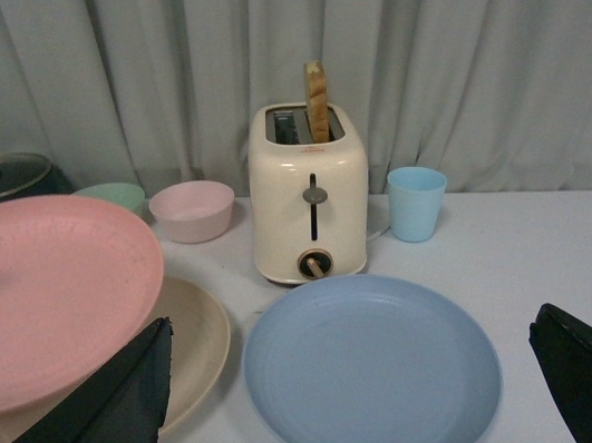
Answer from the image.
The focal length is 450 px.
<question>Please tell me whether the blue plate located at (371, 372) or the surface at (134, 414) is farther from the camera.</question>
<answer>the blue plate located at (371, 372)</answer>
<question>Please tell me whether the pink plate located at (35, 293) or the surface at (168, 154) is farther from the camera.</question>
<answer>the surface at (168, 154)</answer>
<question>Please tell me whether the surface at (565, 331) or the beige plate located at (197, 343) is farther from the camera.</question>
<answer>the beige plate located at (197, 343)</answer>
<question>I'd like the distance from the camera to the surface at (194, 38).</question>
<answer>22.5 in</answer>
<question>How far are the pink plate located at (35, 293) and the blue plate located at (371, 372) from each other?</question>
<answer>12.6 in</answer>
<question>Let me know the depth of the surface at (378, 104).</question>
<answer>25.1 in</answer>
